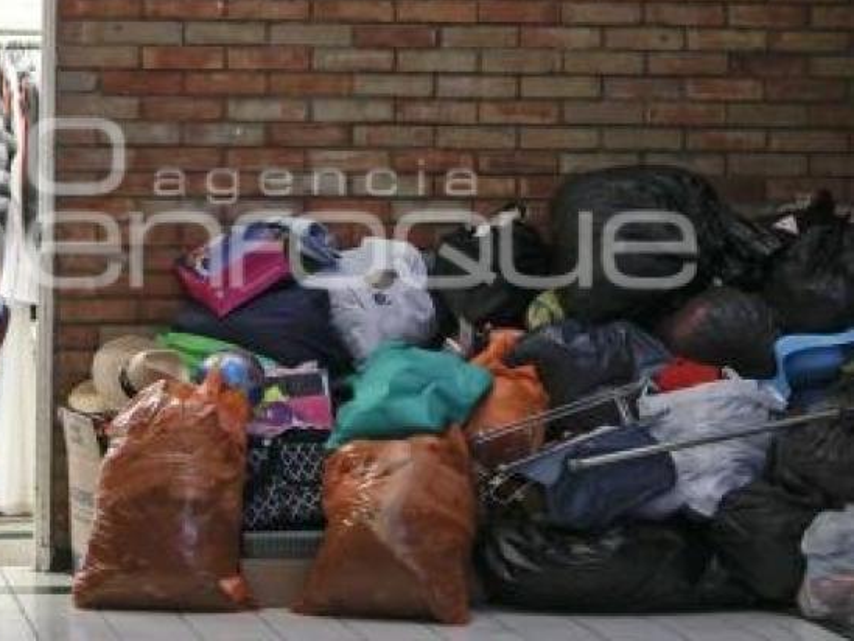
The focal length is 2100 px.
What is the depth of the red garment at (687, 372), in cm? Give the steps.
Opposite edges: (653, 384), (722, 370)
Actual size ≈ 24.7 cm
Apparent size = √((722 − 653)² + (384 − 370)²) = 70 px
Distance from the camera = focal length × actual size ÷ apparent size = 2100 × 24.7 ÷ 70 = 741.0 cm
